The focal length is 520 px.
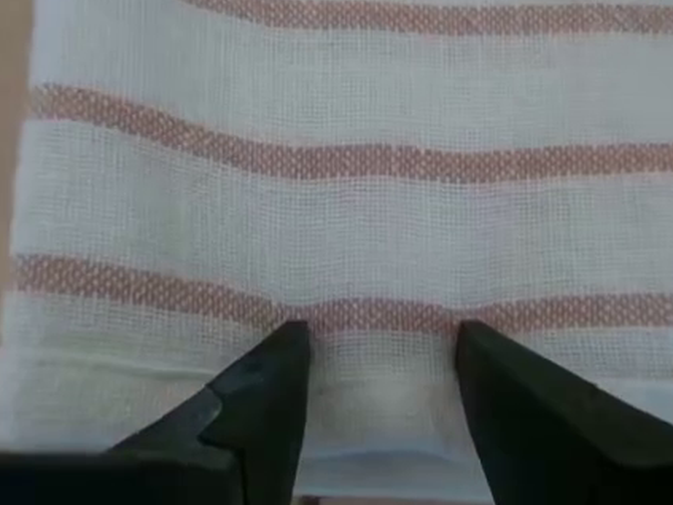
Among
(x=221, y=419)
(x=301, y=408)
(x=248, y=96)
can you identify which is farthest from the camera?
(x=248, y=96)

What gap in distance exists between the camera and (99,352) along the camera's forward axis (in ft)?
0.335

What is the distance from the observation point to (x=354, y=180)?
11.4 cm

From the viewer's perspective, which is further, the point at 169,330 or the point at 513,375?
the point at 169,330

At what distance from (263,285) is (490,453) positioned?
5.5 centimetres

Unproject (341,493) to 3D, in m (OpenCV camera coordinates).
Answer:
(0.001, 0.051, 0.107)

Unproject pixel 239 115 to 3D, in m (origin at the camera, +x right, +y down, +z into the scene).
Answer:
(-0.022, -0.031, 0.116)

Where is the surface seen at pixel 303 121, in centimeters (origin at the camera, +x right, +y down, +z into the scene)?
(-0.7, -2.9, 11.6)

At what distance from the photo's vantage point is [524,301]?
0.358 ft

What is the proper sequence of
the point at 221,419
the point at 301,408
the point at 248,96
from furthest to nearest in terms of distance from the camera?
the point at 248,96, the point at 301,408, the point at 221,419

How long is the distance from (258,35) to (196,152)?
0.104ft

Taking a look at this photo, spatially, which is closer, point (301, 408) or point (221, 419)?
point (221, 419)

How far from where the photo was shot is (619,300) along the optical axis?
0.355 ft

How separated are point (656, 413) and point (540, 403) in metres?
0.052

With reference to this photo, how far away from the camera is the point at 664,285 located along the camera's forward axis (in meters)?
0.109

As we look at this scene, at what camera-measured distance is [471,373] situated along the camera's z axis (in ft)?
0.317

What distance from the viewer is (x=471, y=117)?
11.8 cm

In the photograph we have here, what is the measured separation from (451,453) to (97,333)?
0.075 metres

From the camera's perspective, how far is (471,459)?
0.105m

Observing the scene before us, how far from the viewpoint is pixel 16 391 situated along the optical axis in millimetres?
99

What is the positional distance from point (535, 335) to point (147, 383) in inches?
3.19

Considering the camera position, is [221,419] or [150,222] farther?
[150,222]

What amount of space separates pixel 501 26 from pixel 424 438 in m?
0.095
